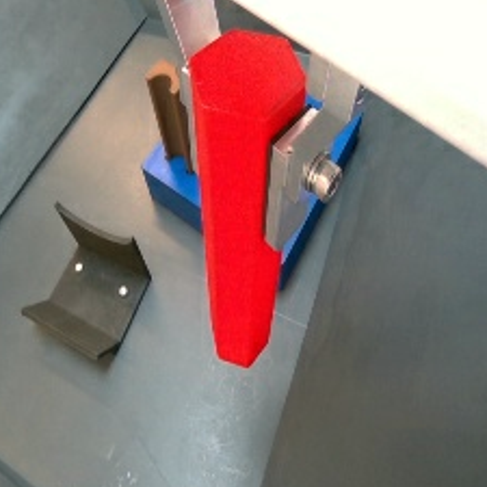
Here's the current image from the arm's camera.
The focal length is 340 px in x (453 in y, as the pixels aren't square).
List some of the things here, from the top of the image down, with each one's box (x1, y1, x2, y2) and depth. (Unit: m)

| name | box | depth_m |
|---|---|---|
| brown plastic hook | [145, 61, 193, 173] | 0.397 |
| blue block | [143, 115, 361, 290] | 0.454 |
| black plastic bracket | [22, 203, 152, 359] | 0.441 |

